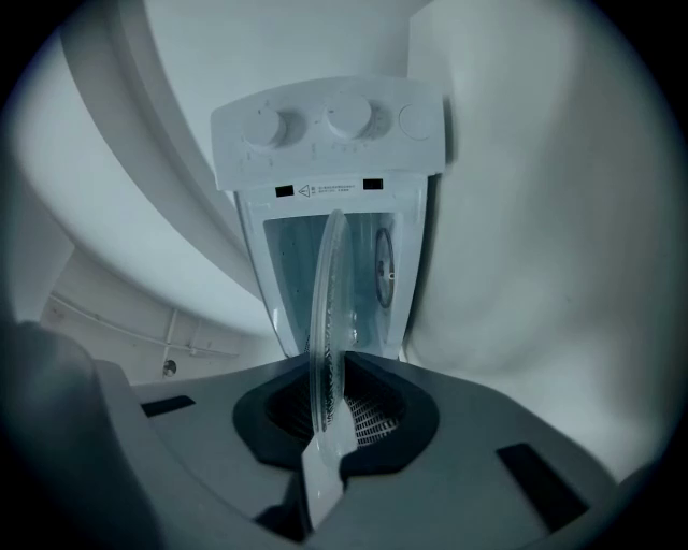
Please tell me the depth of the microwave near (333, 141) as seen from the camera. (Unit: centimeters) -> 12.7 cm
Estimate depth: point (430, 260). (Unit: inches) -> 8.3 in
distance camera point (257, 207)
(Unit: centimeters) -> 18.6 cm
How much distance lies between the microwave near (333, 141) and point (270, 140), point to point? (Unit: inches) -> 2.4 in
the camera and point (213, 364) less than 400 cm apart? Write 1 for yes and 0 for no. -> 1
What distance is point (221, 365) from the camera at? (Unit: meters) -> 2.466 m
